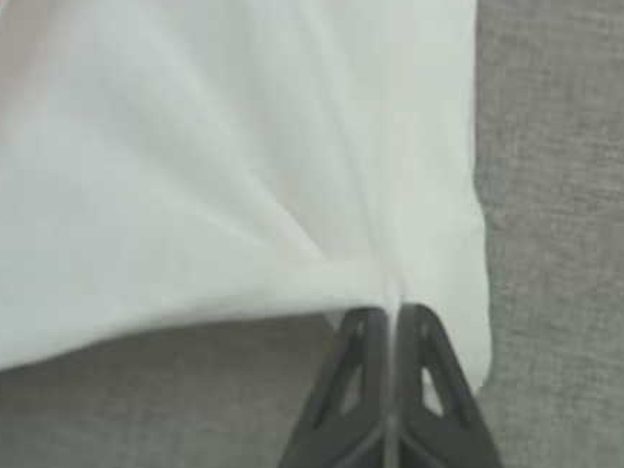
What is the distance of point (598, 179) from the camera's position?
0.427ft

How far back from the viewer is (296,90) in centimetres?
12.9

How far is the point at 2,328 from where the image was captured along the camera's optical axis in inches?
4.87

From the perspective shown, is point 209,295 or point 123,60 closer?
point 209,295

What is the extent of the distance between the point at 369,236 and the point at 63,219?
0.180 ft

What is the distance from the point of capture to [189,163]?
0.419ft

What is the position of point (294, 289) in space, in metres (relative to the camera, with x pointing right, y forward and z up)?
(-0.003, 0.112, -0.009)

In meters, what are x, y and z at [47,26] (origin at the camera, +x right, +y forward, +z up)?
(-0.051, 0.142, 0.040)

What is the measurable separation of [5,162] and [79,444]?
0.176 ft

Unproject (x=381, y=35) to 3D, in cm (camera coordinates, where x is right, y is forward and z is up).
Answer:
(1.3, 13.5, 3.8)

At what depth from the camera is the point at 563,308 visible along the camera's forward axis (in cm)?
12.3

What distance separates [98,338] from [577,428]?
0.270 ft

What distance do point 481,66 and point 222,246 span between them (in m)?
0.066

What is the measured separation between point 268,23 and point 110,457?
0.085 meters

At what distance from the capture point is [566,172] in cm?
13.2

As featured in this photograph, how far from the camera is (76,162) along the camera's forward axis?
0.433 feet

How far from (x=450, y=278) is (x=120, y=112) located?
68 mm

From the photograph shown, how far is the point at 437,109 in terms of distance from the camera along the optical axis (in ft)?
0.426

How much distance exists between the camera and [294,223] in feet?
0.395
